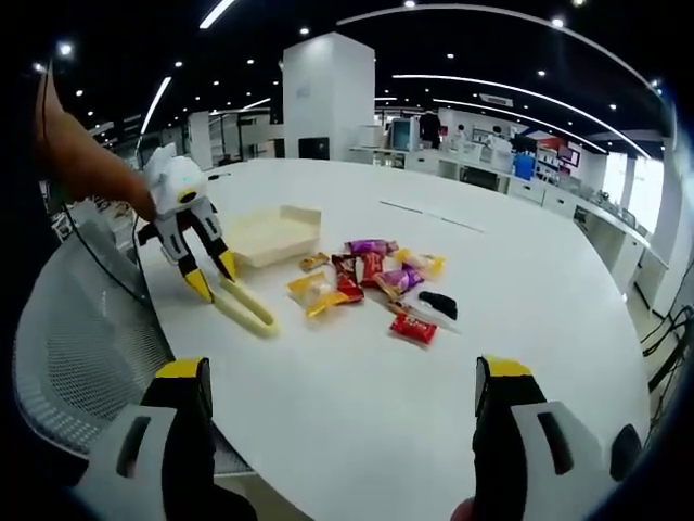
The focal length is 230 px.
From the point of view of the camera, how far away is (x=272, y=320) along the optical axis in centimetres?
24.6

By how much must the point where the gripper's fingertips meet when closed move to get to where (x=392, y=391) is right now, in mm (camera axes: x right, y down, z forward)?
(31, 58, 48)

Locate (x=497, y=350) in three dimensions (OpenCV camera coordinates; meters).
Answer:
(0.170, 0.098, 0.200)

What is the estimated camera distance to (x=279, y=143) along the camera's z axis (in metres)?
3.52

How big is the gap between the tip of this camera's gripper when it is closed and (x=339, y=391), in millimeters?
78

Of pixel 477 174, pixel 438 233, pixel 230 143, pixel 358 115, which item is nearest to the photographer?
pixel 438 233

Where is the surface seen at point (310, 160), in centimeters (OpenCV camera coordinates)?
(-22.3, -68.3, 142.0)

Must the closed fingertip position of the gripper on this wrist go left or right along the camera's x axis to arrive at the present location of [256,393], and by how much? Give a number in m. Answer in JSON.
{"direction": "left", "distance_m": 0.090}

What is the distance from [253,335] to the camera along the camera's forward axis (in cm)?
22.9

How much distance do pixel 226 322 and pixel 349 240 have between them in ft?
0.85

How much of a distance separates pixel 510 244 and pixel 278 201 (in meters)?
0.62

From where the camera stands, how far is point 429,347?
21.4 cm

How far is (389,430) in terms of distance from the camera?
0.14 m

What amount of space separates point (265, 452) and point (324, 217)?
1.523 feet

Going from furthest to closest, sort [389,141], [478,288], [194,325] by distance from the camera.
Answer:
[389,141], [478,288], [194,325]

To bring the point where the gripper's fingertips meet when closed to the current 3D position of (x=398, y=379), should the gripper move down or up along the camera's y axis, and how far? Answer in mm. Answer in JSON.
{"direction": "down", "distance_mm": 52}

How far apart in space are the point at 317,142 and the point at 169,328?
3.01 meters

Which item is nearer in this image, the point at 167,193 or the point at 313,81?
the point at 167,193

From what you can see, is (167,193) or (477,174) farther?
(477,174)

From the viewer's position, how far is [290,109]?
2.92m

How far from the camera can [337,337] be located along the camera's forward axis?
0.760 feet

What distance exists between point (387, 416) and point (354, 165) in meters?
1.24

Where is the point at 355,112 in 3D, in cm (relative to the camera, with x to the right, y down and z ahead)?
(16.3, -219.1, 284.4)

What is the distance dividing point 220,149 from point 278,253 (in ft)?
22.68

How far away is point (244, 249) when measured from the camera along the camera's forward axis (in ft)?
1.25

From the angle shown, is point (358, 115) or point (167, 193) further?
point (358, 115)

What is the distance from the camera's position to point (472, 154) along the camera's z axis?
6.261 feet
